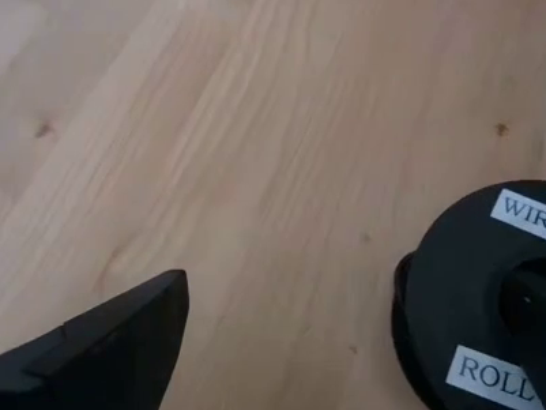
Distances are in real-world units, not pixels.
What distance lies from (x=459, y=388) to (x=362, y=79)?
0.12m

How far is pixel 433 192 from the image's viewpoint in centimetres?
14.5

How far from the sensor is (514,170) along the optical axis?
14.5 cm

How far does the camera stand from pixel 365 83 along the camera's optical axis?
0.17 m

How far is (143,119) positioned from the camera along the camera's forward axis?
17.0 centimetres

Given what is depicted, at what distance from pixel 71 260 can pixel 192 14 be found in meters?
0.11

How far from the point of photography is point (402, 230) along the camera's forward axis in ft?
0.46

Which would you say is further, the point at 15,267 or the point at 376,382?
the point at 15,267

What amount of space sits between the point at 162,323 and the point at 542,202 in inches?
3.65

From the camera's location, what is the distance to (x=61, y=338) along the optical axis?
72 millimetres

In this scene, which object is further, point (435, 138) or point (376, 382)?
point (435, 138)

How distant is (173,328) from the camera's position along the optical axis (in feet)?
0.32

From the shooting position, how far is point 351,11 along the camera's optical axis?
183 mm

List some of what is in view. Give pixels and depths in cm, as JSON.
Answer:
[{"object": "disc", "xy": [455, 289], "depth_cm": 9.9}]

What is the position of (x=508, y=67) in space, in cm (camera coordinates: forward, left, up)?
(16.3, -9.1, 5.3)

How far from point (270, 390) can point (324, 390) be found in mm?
16

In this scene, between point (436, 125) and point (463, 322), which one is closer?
point (463, 322)

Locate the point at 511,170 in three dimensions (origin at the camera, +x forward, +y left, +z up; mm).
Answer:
(146, -82, 12)
